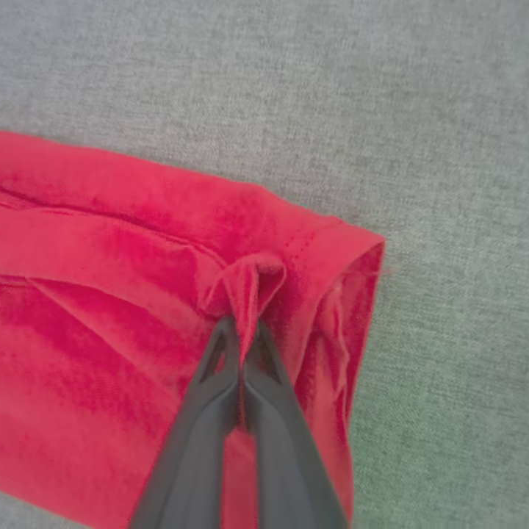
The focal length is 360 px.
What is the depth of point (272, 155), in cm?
12.6
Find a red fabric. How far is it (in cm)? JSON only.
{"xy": [9, 270], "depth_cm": 12.7}
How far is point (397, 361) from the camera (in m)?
0.114
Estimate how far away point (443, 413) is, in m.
0.110
